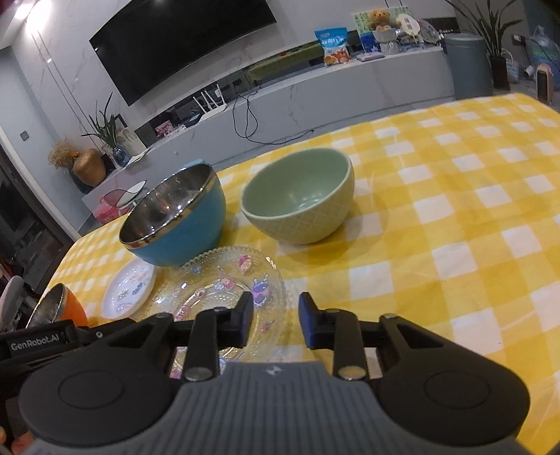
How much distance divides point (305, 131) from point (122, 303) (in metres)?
1.379

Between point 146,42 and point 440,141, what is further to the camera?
point 146,42

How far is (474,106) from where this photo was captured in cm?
26.5

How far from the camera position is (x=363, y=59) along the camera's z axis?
1133mm

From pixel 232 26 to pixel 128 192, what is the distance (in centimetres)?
118.5

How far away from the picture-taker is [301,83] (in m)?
1.231

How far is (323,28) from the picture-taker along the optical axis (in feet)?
3.830

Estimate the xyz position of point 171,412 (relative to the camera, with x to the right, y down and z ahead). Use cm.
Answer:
(-2.1, 3.6, 4.0)

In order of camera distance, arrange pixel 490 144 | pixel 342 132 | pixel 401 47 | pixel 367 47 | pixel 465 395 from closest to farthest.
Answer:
pixel 465 395 < pixel 490 144 < pixel 342 132 < pixel 401 47 < pixel 367 47

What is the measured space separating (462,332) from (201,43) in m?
1.689

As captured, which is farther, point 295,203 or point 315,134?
point 315,134

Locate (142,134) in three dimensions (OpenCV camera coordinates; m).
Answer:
(-1.039, -0.779, 1.764)

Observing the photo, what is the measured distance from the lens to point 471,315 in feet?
0.401

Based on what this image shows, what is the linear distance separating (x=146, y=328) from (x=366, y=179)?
0.781 ft

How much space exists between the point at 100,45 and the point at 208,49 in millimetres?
814

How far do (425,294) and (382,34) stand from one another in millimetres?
1531

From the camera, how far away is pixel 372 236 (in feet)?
0.649

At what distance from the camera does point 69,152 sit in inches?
68.17

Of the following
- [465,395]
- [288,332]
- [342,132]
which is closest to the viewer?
[465,395]

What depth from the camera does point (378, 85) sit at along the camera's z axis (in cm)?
116.6

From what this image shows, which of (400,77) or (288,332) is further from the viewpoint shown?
(400,77)

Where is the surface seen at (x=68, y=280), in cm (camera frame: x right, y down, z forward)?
(-45.0, 10.2, 43.3)

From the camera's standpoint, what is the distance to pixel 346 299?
6.68 inches
